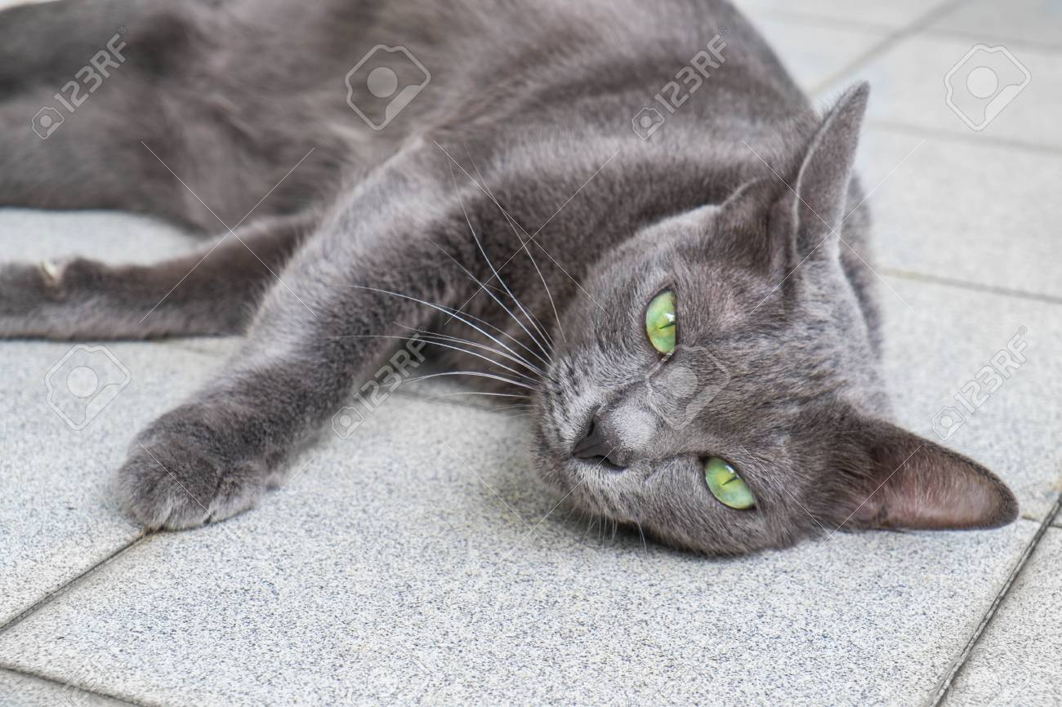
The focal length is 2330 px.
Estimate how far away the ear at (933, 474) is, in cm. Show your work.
Edges: (832, 493), (1016, 499)
Real size ≈ 5.1 cm
Size in pixels = √((1016 − 832)² + (499 − 493)²) = 184 px
Depth = focal length × real size / size in pixels = 2330 × 5.1 / 184 = 64.6 cm
